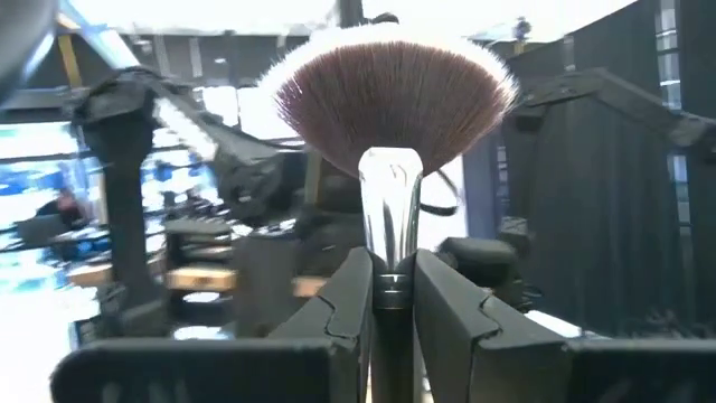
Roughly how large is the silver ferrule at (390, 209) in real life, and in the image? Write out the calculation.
Real size ≈ 4.4 cm
Edges: (390, 148), (390, 308)
Size in pixels = 308 - 148 = 160 px
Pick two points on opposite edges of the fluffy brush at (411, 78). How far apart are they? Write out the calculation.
Real size ≈ 5.5 cm
Edges: (312, 146), (468, 40)
Size in pixels = √((468 - 312)² + (146 - 40)²) = 189 px
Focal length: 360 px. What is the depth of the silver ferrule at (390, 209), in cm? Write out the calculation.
Depth = focal length × real size / size in pixels = 360 × 4.4 / 160 = 9.9 cm
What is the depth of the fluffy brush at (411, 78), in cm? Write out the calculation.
Depth = focal length × real size / size in pixels = 360 × 5.5 / 189 = 10.5 cm
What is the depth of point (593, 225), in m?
1.97
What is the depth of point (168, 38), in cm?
358.3
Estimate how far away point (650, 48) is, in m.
1.65
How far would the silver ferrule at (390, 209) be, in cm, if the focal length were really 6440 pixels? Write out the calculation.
Depth = focal length × real size / size in pixels = 6440 × 4.4 / 160 = 177.1 cm
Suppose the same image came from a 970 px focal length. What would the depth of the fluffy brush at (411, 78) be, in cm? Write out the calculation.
Depth = focal length × real size / size in pixels = 970 × 5.5 / 189 = 28.2 cm
